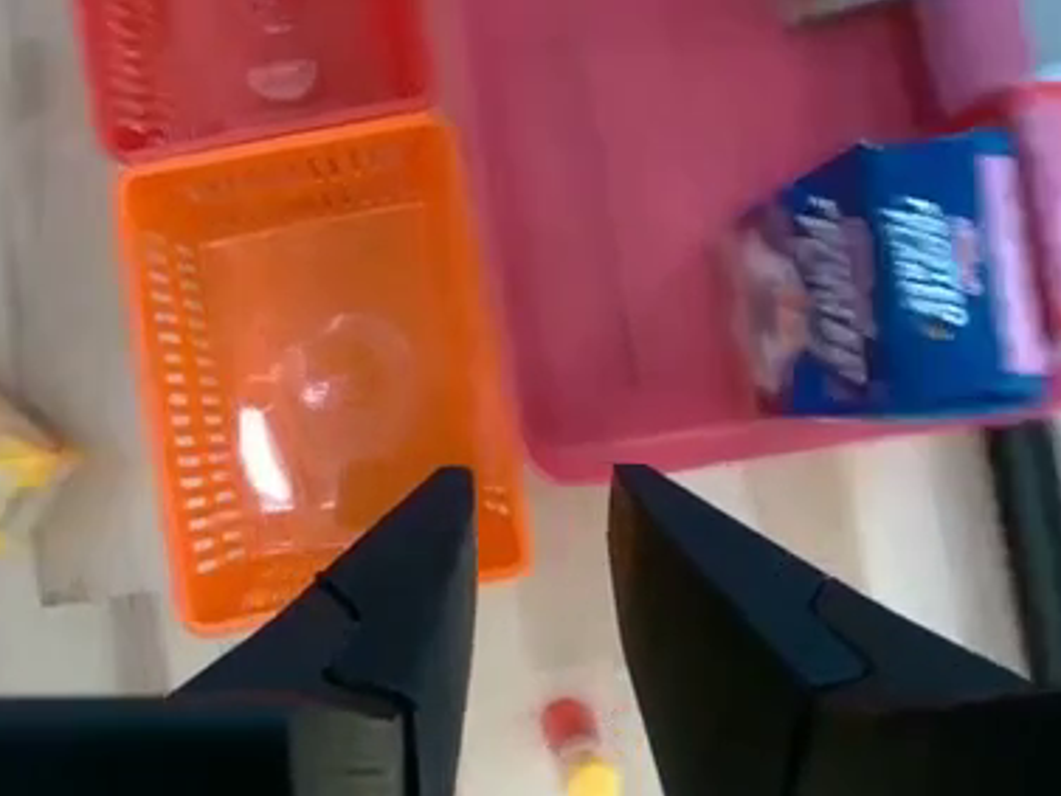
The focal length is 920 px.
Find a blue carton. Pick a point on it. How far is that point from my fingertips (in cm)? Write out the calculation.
Where the fingertips would meet: at (565, 517), depth ≈ 10.9 cm
Blue carton: at (887, 310), depth ≈ 22.6 cm
Forward = object depth − fingertip depth = 22.6 − 10.9 = 11.7 cm
Right of the fingertips ≈ 9.1 cm
Down from the fingertips ≈ -3.1 cm
Distance = √(forward² + right² + down²) = √(11.7² + 9.1² + (-3.1)²) = 15.1 cm
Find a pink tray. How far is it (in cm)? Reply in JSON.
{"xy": [643, 97], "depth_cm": 35.8}
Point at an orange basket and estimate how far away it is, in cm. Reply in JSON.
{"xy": [299, 248], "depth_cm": 34.9}
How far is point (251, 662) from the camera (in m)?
0.062
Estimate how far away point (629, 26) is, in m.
0.361
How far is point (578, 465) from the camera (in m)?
0.339
